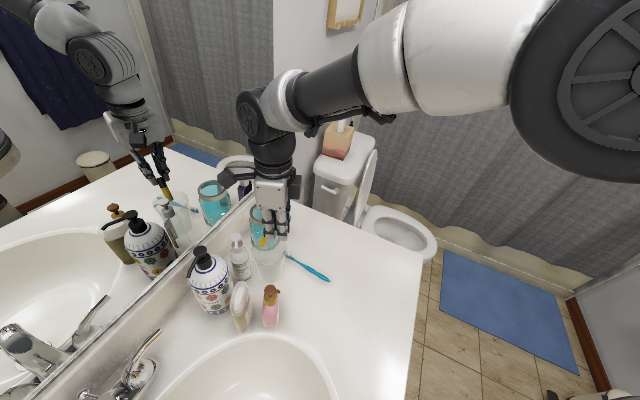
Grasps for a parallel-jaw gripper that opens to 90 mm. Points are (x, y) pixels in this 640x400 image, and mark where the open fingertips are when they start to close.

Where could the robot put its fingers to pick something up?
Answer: [[262, 284], [279, 309]]

